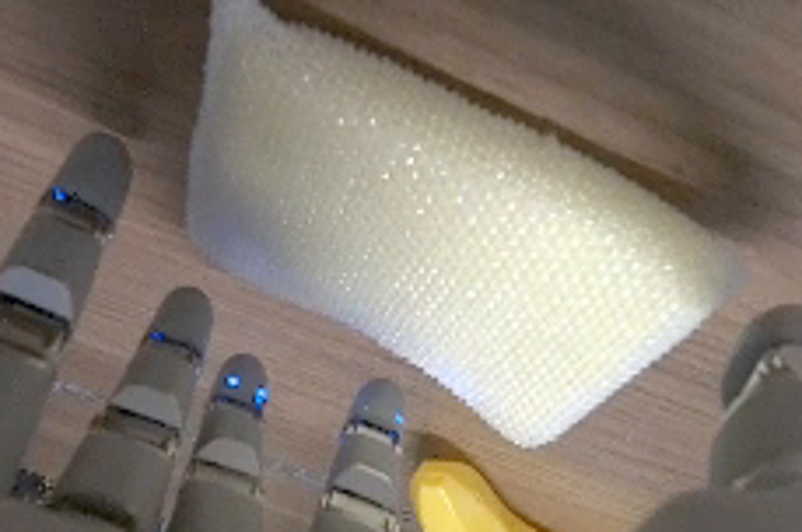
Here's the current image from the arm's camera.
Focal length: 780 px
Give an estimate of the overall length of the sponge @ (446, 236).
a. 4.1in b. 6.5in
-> a
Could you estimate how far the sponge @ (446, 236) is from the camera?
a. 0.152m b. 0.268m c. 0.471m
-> a
